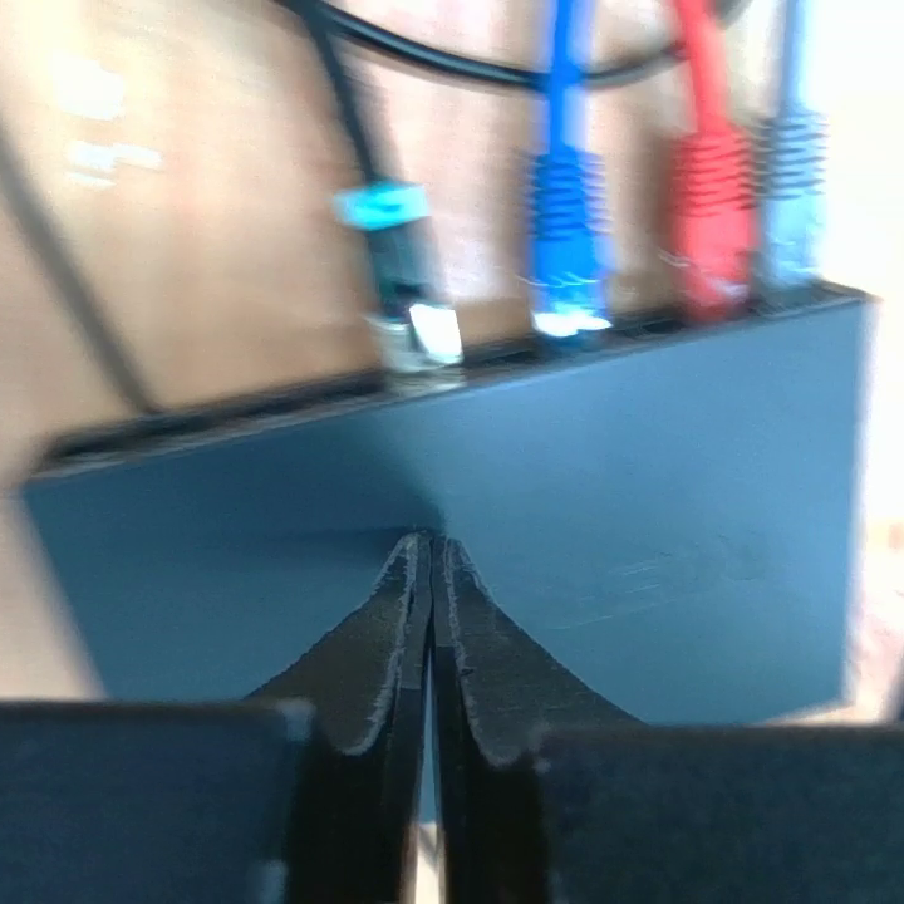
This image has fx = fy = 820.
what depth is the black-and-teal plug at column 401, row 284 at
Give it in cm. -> 14.6 centimeters
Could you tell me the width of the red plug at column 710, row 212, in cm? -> 1.5 centimeters
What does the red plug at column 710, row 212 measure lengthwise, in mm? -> 34 millimeters
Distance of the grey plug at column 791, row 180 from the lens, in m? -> 0.148 meters
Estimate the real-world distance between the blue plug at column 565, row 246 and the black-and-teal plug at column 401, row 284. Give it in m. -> 0.030 meters
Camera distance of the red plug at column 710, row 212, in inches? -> 5.8 inches
